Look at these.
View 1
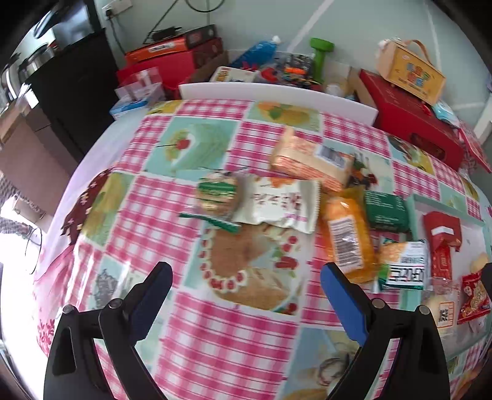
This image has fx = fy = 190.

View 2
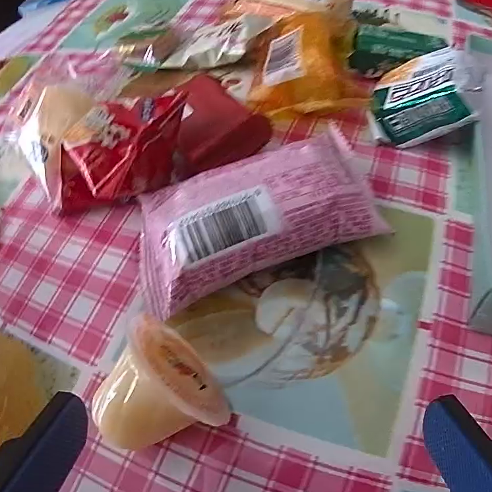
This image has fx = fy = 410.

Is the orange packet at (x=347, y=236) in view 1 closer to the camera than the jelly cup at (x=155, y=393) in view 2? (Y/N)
N
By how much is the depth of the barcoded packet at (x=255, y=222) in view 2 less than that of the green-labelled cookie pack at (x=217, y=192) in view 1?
46 millimetres
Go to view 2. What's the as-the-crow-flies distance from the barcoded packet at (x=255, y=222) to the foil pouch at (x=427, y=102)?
111 millimetres
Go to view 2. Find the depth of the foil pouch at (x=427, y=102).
176 millimetres
